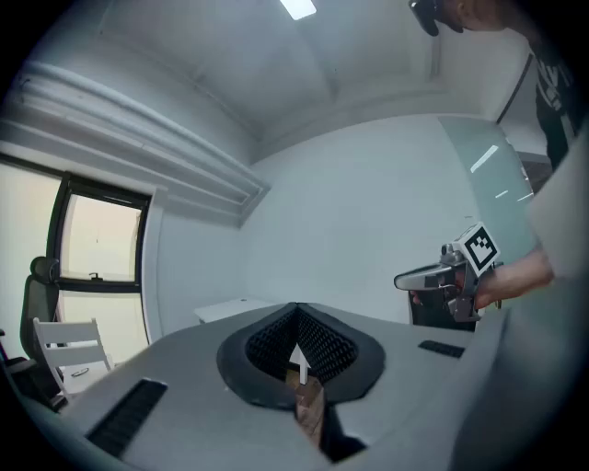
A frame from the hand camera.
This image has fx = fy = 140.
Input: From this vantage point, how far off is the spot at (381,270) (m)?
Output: 0.898 m
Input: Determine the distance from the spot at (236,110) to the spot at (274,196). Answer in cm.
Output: 151.3 cm
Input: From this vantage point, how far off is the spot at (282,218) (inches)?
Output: 55.6 in
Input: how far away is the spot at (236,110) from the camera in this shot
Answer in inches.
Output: 59.9 in
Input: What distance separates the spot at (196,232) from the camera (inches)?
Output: 48.7 in
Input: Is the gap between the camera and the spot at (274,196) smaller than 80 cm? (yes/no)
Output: no
